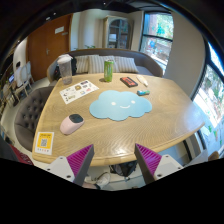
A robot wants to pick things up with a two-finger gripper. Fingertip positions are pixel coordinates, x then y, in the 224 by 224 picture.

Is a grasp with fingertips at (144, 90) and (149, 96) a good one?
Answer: Yes

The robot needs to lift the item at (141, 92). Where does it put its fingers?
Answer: [[135, 90], [142, 97]]

